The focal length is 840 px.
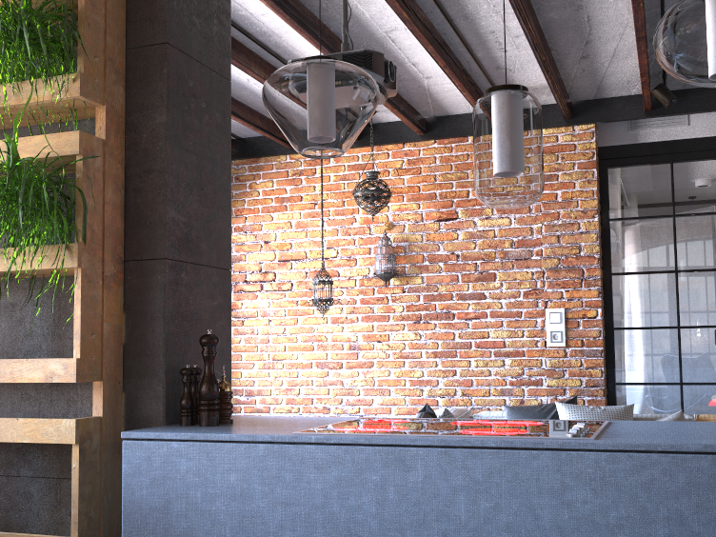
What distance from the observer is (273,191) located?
6512 millimetres

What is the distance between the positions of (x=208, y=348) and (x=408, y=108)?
358 centimetres

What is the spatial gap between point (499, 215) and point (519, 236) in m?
0.21

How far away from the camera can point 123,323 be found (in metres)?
2.60

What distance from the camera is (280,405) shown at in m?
6.34

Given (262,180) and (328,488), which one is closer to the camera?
(328,488)

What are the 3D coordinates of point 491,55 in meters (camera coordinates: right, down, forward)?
(0.76, -1.21, 4.83)

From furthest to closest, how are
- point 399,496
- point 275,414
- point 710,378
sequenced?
1. point 275,414
2. point 710,378
3. point 399,496

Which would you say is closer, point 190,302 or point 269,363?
point 190,302

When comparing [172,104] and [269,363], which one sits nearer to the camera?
[172,104]

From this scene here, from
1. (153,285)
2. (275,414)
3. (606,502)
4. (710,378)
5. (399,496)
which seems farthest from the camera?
(275,414)

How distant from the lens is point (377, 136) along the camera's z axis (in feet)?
20.3

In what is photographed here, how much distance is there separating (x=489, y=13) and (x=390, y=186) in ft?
6.90

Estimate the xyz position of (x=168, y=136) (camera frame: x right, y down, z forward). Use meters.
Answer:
(-0.58, -0.40, 2.61)

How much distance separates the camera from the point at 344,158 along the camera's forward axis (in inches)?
249

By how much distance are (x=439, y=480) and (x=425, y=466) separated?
48 millimetres

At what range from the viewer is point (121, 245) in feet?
8.55

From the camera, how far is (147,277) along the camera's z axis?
2.59m

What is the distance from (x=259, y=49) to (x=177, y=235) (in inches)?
92.6

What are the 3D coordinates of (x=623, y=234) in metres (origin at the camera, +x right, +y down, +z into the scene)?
(1.82, -0.23, 5.77)

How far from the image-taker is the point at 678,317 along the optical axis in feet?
18.3

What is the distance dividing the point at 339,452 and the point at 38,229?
3.42ft

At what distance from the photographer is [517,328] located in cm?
577
